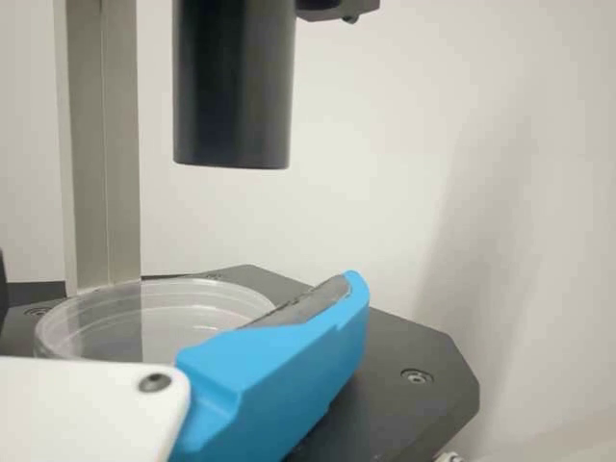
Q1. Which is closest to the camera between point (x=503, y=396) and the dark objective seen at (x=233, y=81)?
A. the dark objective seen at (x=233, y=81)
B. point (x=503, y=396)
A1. A

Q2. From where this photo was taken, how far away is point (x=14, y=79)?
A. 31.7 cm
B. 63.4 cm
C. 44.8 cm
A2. B

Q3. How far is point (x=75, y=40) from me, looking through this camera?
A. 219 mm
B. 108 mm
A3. A

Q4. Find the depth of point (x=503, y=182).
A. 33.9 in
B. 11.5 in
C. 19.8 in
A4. B

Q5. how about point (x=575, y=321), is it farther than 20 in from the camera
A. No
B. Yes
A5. A

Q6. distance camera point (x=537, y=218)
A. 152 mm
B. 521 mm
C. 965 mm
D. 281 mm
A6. D

